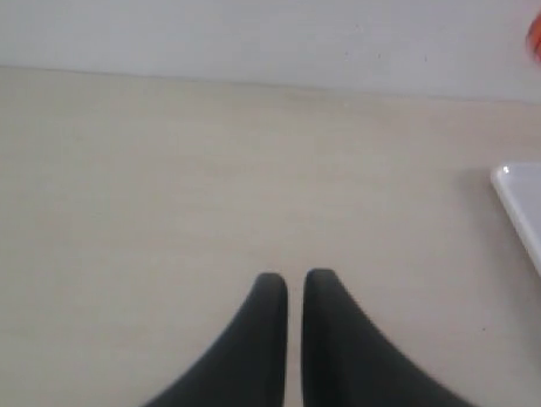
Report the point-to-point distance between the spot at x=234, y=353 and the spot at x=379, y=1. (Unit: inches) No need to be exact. about 24 inches
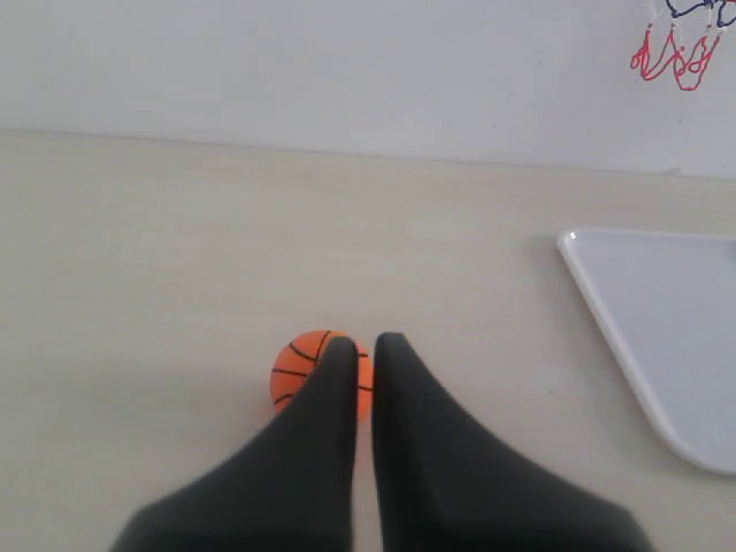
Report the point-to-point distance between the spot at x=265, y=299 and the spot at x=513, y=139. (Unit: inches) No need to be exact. about 15 inches
